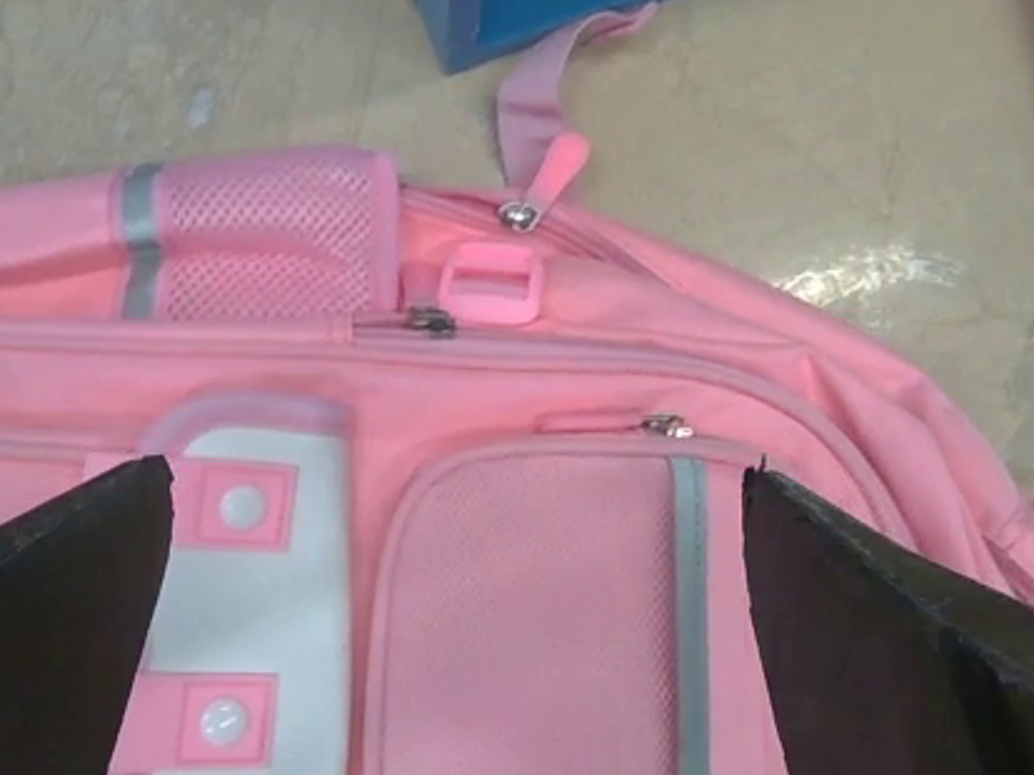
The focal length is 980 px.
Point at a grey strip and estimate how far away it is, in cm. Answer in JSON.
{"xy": [143, 236], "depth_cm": 30.2}
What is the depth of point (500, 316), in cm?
31.2
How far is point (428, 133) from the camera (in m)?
0.366
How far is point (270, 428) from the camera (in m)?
0.274
